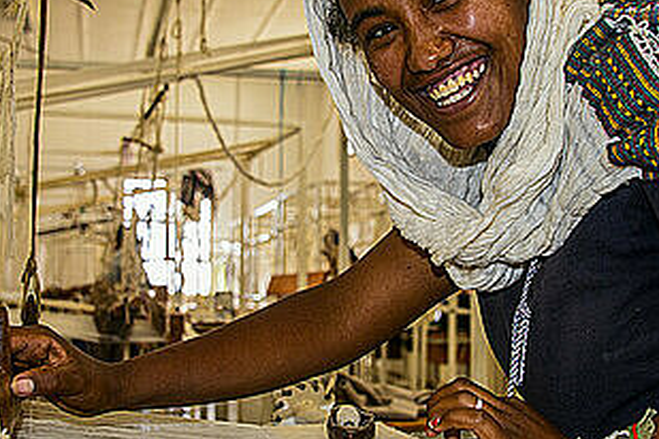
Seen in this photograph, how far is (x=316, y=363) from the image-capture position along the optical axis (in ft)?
4.08

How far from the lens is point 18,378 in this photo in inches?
38.0

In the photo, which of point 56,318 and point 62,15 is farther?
point 62,15

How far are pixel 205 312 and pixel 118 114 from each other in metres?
5.56

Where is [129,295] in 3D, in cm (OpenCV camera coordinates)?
(-68, 26, 340)

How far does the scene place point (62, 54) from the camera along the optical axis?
9.85 meters

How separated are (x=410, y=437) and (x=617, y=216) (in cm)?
41

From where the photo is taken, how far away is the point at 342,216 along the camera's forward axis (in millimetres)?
3584

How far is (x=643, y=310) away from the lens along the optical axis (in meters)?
0.89

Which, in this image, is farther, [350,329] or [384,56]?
[350,329]

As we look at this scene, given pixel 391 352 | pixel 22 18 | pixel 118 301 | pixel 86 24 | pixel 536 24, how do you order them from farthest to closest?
pixel 86 24 → pixel 391 352 → pixel 118 301 → pixel 22 18 → pixel 536 24

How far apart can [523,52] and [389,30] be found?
0.14 meters

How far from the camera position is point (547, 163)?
2.90 feet

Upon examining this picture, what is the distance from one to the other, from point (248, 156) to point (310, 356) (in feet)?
12.4

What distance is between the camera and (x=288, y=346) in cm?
123

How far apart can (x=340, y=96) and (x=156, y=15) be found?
300 inches

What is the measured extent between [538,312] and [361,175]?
369 inches

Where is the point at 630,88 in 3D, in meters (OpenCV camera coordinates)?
(0.24, -0.11, 0.80)

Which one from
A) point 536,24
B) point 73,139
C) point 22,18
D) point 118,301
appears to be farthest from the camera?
point 73,139

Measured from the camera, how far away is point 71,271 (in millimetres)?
10346

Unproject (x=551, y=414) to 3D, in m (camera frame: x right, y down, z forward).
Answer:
(0.22, 0.19, 0.98)

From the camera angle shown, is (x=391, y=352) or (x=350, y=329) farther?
(x=391, y=352)

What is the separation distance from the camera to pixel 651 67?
2.60 feet
